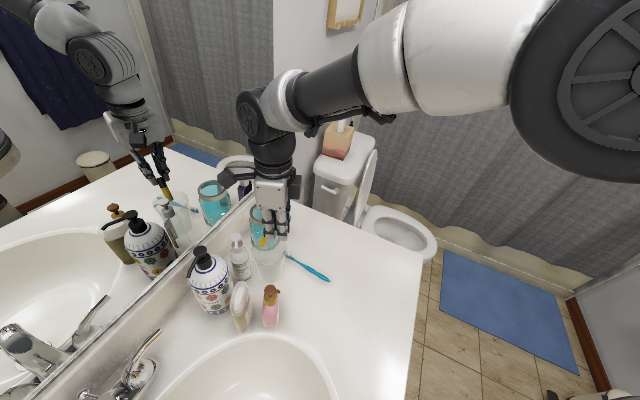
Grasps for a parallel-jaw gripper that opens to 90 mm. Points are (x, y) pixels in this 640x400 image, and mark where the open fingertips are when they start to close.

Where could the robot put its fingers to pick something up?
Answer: [[262, 284], [279, 309]]

